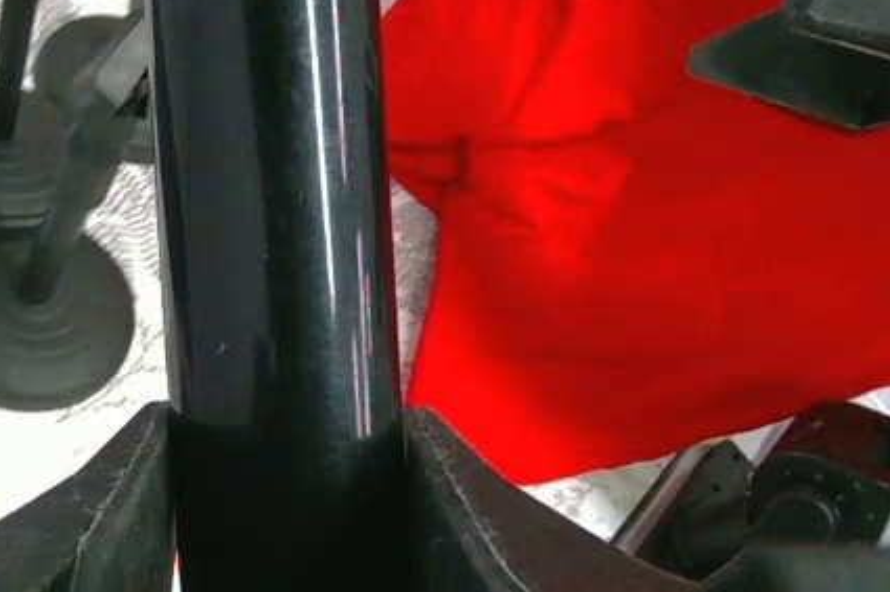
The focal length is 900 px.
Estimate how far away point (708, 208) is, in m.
0.583
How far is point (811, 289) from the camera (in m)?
0.521
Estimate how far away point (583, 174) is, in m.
0.643
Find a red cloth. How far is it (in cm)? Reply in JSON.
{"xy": [717, 264], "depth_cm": 56.9}
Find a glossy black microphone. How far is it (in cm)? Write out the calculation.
Pixel: (285, 446)
Endpoints: (169, 294), (392, 285)
Size in pixels = √((392 − 169)² + (294 − 285)²) = 223 px
Real size ≈ 3.1 cm
Distance from the camera = focal length × real size / size in pixels = 900 × 3.1 / 223 = 12.5 cm
